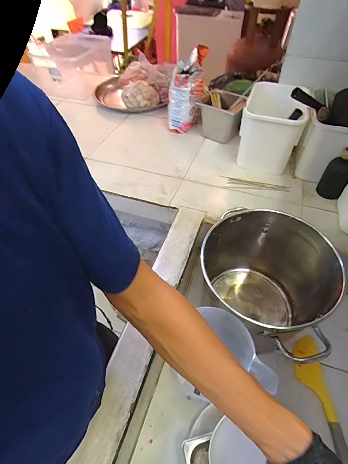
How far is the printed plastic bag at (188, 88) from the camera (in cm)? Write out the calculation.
Endpoints: (194, 48), (183, 133)
Physical size ≈ 35.0 cm
Size in pixels = √((194 - 183)² + (133 - 48)²) = 86 px
Focal length ≈ 260 px
Depth = focal length × physical size / size in pixels = 260 × 35.0 / 86 = 105.8 cm
